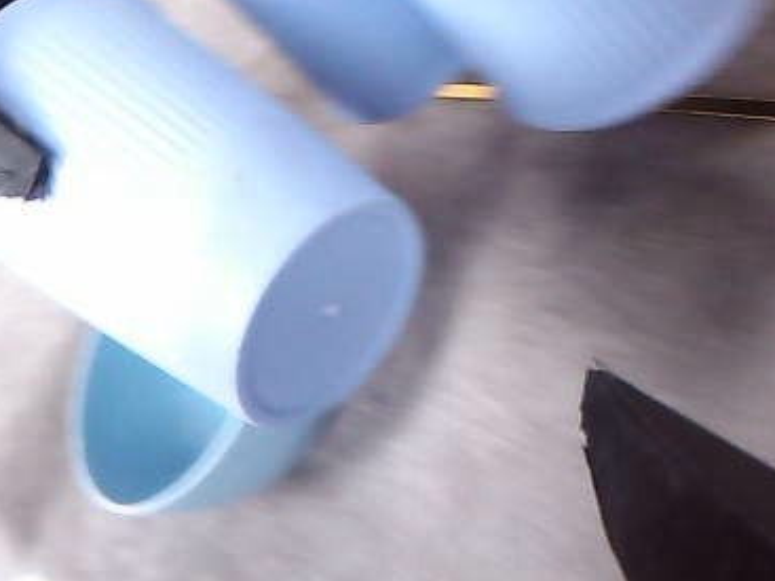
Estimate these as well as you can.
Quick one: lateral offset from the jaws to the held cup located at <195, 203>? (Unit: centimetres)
left 1.8

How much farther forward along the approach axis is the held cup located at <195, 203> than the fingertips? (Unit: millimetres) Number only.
90

